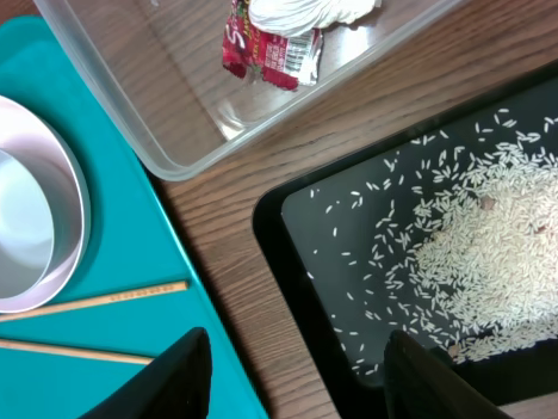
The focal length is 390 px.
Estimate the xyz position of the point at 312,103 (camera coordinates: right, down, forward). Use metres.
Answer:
(0.025, -0.077, 0.278)

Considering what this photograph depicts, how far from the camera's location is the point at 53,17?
0.205m

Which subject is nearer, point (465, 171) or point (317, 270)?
point (465, 171)

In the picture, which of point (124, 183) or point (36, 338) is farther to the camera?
point (36, 338)

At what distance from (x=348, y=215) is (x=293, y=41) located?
128 millimetres

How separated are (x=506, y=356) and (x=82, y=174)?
355mm

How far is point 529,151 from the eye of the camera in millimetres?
246

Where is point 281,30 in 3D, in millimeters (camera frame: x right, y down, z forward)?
(2, -113, 244)

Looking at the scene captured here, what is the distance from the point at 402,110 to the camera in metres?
0.264

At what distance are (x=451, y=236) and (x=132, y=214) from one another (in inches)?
9.80

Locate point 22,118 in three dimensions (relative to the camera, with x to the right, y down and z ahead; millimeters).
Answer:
(-206, -73, 317)

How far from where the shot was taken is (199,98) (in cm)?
29.7

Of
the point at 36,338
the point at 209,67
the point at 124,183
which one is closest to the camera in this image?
the point at 209,67

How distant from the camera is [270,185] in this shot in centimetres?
29.7

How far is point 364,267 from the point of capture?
0.285 metres

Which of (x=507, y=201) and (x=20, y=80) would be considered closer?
(x=507, y=201)

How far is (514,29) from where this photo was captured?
0.787 ft

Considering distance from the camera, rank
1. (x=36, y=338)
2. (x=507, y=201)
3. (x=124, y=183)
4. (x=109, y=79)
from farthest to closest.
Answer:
(x=36, y=338) → (x=124, y=183) → (x=507, y=201) → (x=109, y=79)

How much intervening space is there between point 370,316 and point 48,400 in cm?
32.4

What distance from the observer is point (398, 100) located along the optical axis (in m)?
0.264

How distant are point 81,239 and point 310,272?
184 mm

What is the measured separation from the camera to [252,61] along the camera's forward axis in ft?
0.830

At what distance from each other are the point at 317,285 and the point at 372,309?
4.5 cm
